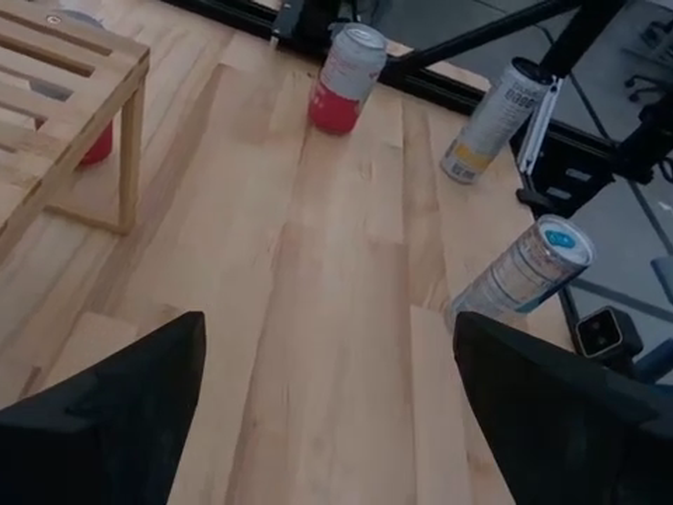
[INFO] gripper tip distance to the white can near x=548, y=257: 30.4 cm
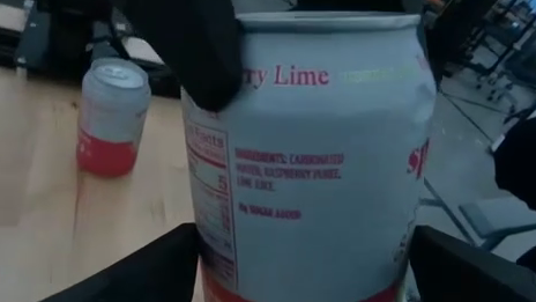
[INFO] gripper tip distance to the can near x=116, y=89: 32.6 cm
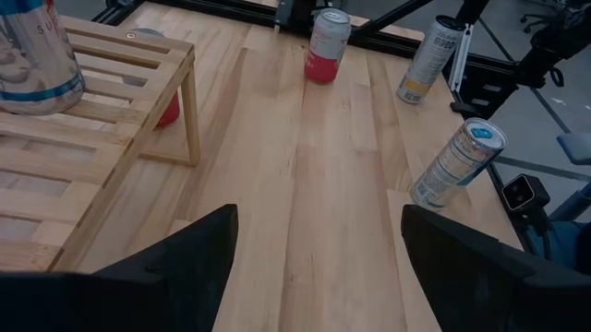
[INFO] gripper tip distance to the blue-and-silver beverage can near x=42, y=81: 20.6 cm
